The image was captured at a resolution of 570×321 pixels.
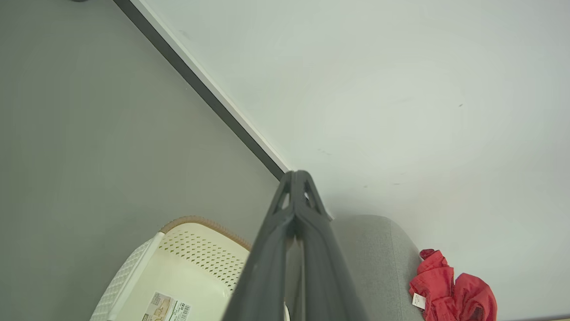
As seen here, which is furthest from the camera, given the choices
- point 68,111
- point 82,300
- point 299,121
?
point 299,121

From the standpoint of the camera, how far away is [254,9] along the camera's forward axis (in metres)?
0.553

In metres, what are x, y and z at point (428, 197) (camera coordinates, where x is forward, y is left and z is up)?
(0.777, -0.492, -0.125)

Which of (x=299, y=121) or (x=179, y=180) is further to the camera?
(x=299, y=121)

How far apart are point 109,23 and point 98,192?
422 mm

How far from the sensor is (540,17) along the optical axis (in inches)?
17.47

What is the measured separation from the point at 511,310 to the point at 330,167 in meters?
1.299

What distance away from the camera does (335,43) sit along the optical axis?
1.849 feet

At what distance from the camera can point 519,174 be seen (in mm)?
658

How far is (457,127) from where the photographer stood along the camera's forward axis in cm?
61.9

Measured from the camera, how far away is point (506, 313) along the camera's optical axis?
1.084 m

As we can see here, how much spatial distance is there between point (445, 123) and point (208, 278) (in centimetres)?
71.9

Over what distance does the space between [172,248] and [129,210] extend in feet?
0.372

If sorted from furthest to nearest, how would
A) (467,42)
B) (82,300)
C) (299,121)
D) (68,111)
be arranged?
1. (299,121)
2. (467,42)
3. (68,111)
4. (82,300)

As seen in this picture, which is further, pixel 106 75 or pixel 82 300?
pixel 106 75

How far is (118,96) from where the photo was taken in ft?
1.751

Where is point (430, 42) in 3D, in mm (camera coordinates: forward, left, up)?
(521, -331, 268)

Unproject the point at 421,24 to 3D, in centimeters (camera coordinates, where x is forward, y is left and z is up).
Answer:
(50.5, -30.1, 29.9)

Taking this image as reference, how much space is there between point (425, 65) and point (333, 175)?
40.8cm

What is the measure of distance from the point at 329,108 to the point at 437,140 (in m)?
0.325

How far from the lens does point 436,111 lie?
1.994 feet

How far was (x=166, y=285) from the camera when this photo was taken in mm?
463

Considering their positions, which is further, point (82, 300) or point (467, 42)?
point (467, 42)
